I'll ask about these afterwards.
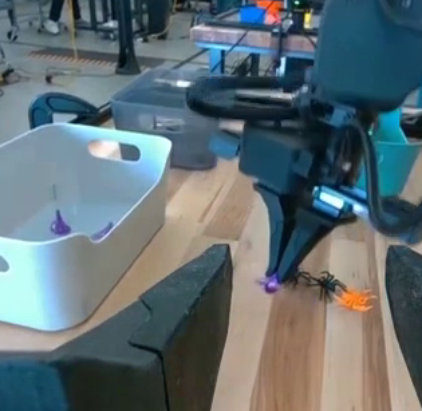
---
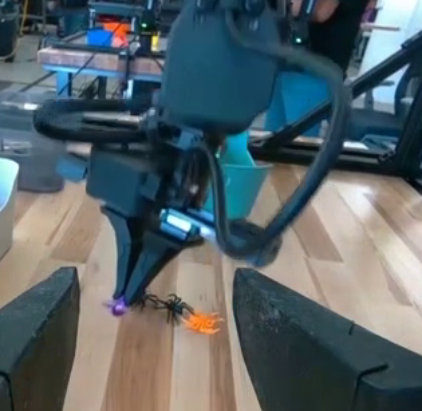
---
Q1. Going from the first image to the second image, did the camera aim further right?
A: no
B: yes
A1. B

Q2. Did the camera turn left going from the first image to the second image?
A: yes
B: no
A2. B

